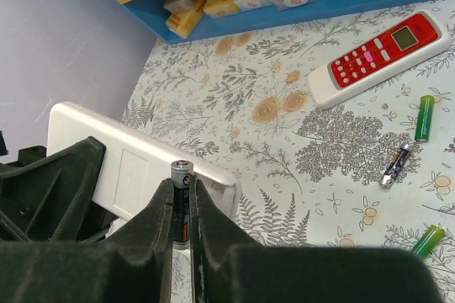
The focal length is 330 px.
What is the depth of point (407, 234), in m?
0.272
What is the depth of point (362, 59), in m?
0.348
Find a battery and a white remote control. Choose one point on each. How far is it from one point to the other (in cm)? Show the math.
Battery: at (181, 167), depth ≈ 14.1 cm
White remote control: at (420, 37), depth ≈ 31.5 cm
Difference across the image ≈ 25.5 cm
Depth difference = 31.5 - 14.1 = 17.4 cm
Straight-line distance = √(difference across the image² + depth difference²) = √(25.5² + 17.4²) = 30.9 cm
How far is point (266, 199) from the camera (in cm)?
38.1
